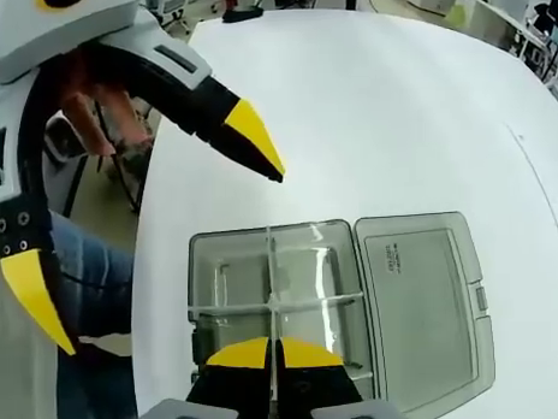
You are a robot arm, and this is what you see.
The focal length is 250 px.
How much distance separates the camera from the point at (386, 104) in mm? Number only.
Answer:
305
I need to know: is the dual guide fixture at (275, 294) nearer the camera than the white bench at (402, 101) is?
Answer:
Yes.
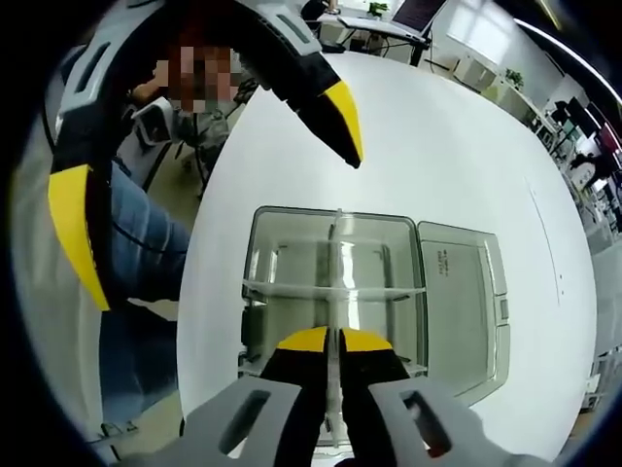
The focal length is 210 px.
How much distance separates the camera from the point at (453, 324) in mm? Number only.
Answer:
145
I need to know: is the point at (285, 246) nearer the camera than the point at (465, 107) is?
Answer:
Yes.
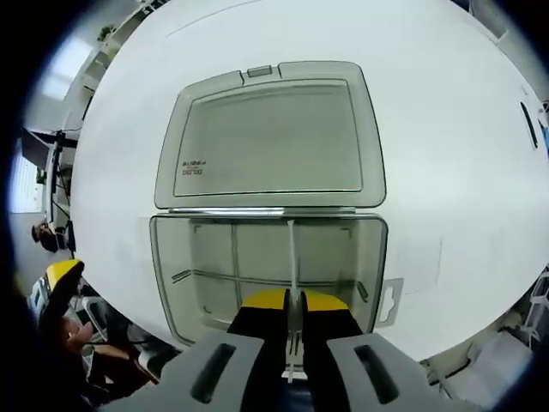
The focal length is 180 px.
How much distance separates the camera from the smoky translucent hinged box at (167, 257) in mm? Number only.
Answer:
122
